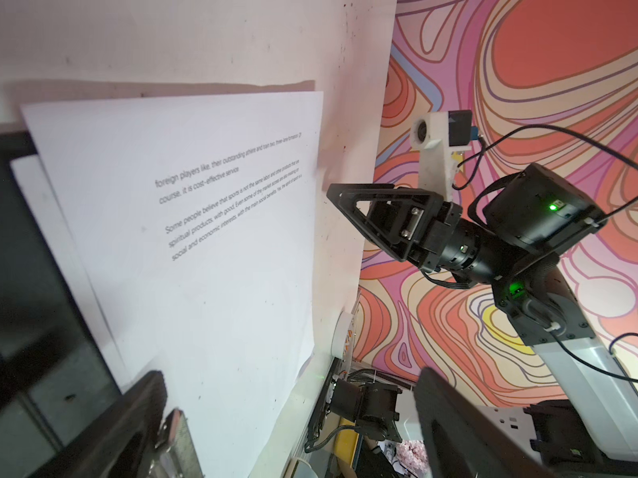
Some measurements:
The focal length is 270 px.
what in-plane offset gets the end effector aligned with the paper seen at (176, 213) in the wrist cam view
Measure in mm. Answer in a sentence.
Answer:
The end effector points straight at the paper seen at (176, 213) after shifting 47 mm left and 43 mm up.
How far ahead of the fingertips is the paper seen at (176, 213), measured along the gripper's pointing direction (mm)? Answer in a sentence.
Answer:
The paper seen at (176, 213) lies ahead of the gripper tips, along the gripper axis, by 50 mm.
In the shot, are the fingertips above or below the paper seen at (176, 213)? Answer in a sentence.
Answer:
In the shot, the fingertips are below the paper seen at (176, 213).
